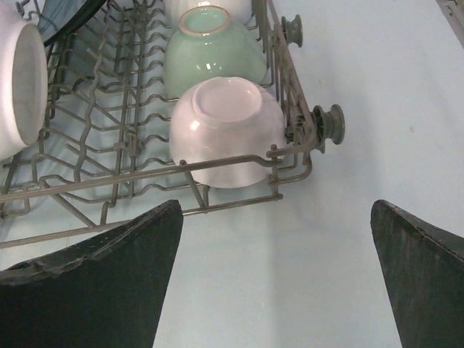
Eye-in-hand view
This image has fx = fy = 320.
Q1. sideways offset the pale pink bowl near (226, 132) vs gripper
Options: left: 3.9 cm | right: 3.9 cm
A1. left: 3.9 cm

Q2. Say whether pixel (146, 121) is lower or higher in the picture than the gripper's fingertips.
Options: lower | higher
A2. higher

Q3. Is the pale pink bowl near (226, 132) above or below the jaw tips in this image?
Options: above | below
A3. above

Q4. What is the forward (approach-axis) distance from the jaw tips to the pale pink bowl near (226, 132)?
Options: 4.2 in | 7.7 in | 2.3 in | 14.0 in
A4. 4.2 in

